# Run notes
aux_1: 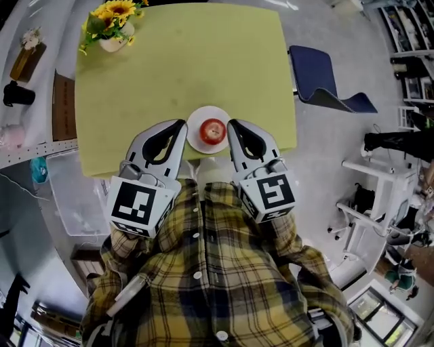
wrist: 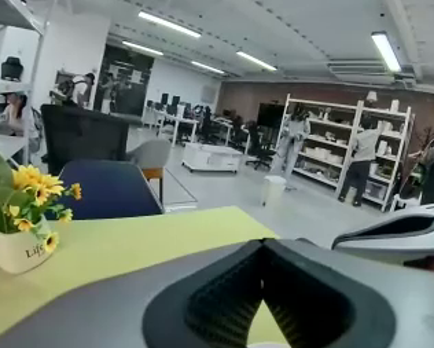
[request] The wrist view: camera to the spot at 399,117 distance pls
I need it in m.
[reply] 2.85 m.
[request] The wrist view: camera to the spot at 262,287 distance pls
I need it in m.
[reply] 0.11 m.
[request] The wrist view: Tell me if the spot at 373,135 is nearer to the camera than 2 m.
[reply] Nope.
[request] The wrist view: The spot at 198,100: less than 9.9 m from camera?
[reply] Yep.
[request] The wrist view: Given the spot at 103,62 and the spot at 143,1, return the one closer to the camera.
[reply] The spot at 143,1.
